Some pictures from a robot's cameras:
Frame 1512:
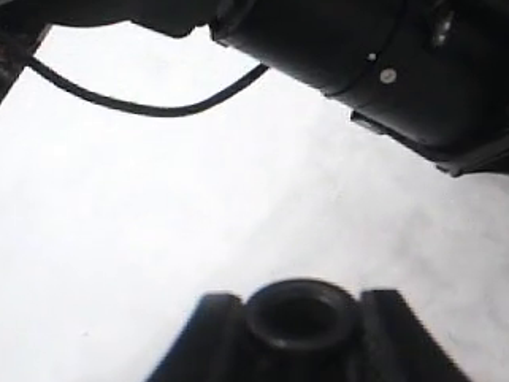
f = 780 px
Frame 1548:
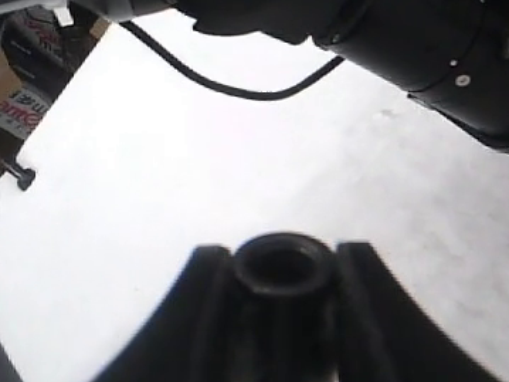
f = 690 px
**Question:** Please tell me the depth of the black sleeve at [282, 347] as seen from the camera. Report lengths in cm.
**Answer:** 11.1 centimetres

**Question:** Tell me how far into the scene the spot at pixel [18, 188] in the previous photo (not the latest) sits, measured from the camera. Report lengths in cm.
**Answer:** 66.3 centimetres

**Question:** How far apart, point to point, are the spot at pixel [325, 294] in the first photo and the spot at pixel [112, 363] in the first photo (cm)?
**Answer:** 41.2 centimetres

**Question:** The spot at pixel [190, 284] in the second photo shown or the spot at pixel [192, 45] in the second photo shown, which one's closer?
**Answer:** the spot at pixel [190, 284] in the second photo shown

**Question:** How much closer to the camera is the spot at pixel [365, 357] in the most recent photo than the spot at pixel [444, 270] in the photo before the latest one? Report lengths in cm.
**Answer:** 29.0 centimetres

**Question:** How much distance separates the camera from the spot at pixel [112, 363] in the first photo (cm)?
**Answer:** 50.4 centimetres

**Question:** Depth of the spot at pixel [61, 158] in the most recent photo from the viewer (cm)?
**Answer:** 70.4 centimetres

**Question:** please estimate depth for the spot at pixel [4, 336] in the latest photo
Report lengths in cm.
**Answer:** 63.4 centimetres

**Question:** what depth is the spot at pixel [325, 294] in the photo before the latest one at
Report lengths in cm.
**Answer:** 11.4 centimetres

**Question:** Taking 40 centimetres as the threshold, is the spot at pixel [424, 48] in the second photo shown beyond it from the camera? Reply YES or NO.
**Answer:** NO

